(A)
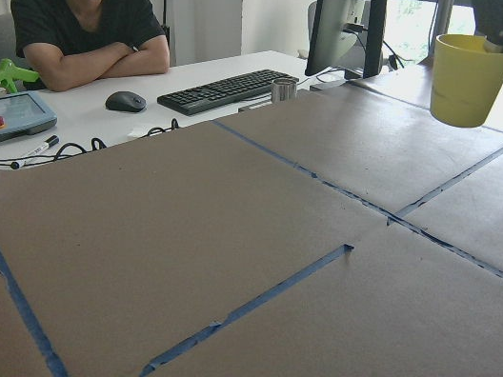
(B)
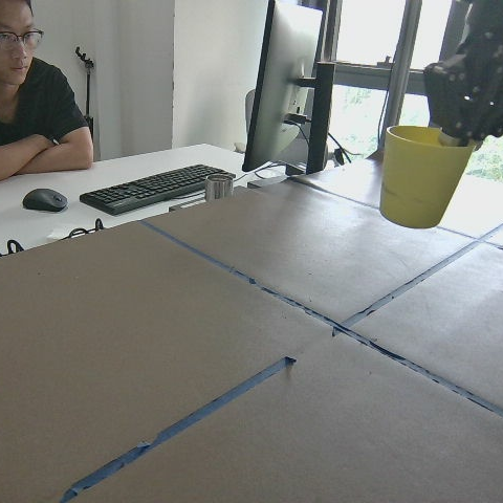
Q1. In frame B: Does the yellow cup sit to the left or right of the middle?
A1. right

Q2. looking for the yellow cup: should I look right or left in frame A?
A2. right

